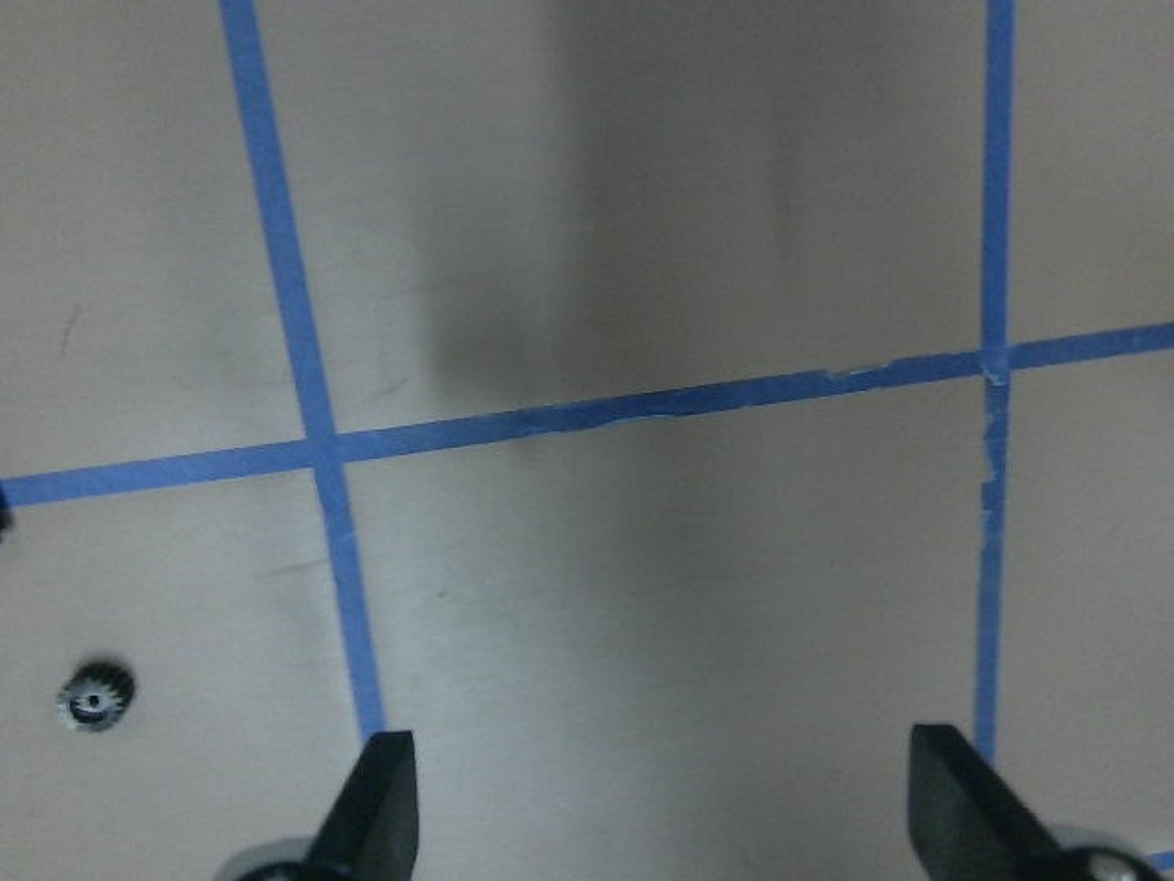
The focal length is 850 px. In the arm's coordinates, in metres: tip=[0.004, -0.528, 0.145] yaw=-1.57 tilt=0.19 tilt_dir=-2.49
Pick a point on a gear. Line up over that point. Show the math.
Gear: at (96, 698)
Spot straight below the gripper: (579, 499)
Error right in the image ~ -0.173 m
Error up in the image ~ -0.067 m
Image right, in the arm's axes = (cos(yaw), sin(yaw)) = (cos(-1.57), sin(-1.57)) = (0.001, -1.000)
Image up, in the arm's axes = (-sin(yaw), cos(yaw)) = (1.000, 0.001)
Move = error right * image right + error up * image up = -0.173 * (0.001, -1.000) + (-0.067) * (1.000, 0.001) = (-0.067, 0.173) m
Goal = tip + move = (0.004, -0.528) + (-0.067, 0.173) = (-0.063, -0.355) m
Length of the move = sqrt((-0.067)**2 + 0.173**2) = 0.186 m
Lined up before the move (within 0.02 m)? 0.186 >= 0.02, so no
